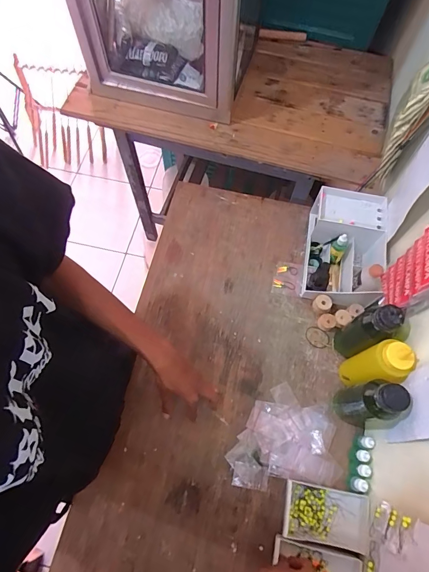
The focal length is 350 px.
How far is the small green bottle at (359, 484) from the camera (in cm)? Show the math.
Edge pixels: (349, 485), (369, 485)
True size ≈ 3.5 cm
Size in pixels = 369 - 349 = 20 px
Depth = focal length × true size / size in pixels = 350 × 3.5 / 20 = 61.2 cm
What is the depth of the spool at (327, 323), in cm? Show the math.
Edge pixels: (316, 322), (336, 322)
True size ≈ 4.1 cm
Size in pixels = 336 - 316 = 20 px
Depth = focal length × true size / size in pixels = 350 × 4.1 / 20 = 71.7 cm
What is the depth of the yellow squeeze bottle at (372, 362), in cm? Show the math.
Edge pixels: (339, 366), (416, 362)
True size ≈ 13.6 cm
Size in pixels = √((416 - 339)² + (366 - 362)²) = 77 px
Depth = focal length × true size / size in pixels = 350 × 13.6 / 77 = 61.8 cm
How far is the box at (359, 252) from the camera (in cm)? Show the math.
Edge pixels: (342, 189), (342, 305)
True size ≈ 24.9 cm
Size in pixels = 305 - 189 = 116 px
Depth = focal length × true size / size in pixels = 350 × 24.9 / 116 = 75.1 cm
